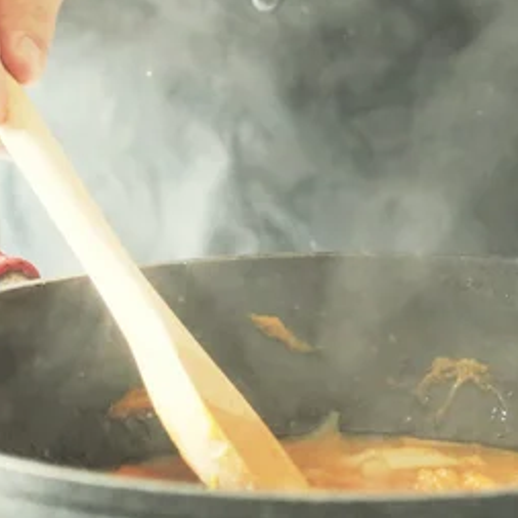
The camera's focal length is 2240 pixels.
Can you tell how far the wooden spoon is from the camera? 66.2 centimetres
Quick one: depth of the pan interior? 74.5 centimetres
